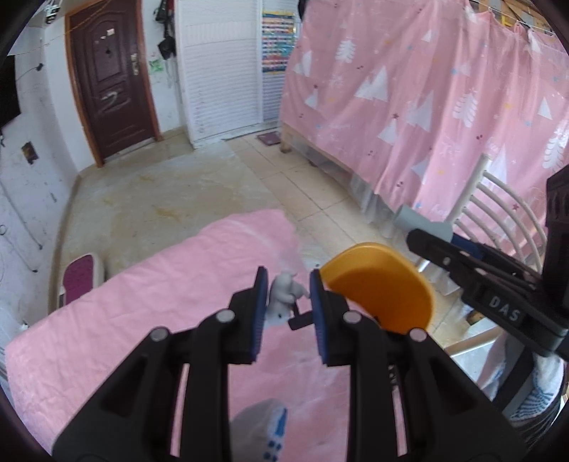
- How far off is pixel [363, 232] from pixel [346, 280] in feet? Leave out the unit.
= 2.9
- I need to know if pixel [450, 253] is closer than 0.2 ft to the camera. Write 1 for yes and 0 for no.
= 0
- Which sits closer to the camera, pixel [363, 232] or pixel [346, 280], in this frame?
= pixel [346, 280]
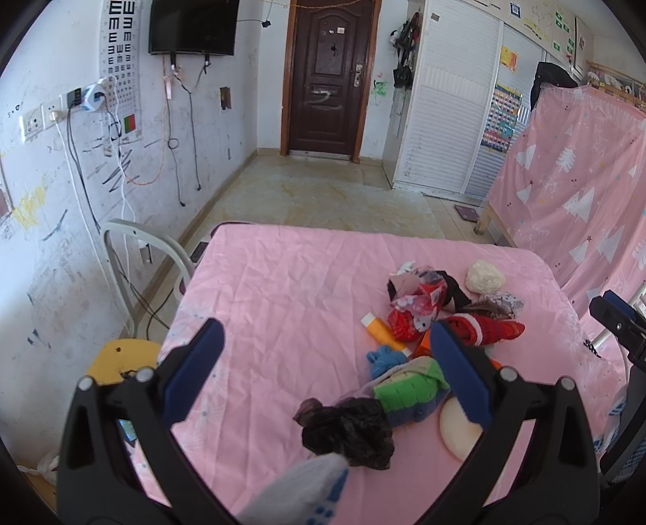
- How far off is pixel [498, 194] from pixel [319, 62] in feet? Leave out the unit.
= 6.9
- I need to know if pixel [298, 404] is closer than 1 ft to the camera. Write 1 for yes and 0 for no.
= 1
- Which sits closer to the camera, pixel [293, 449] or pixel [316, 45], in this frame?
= pixel [293, 449]
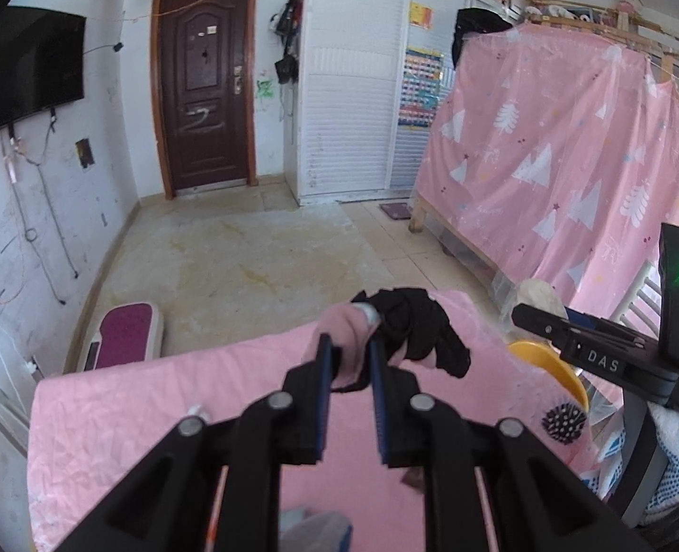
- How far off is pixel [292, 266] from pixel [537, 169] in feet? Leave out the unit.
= 4.5
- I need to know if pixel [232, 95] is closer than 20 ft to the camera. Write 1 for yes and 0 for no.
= 1
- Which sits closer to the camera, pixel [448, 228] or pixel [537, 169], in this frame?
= pixel [537, 169]
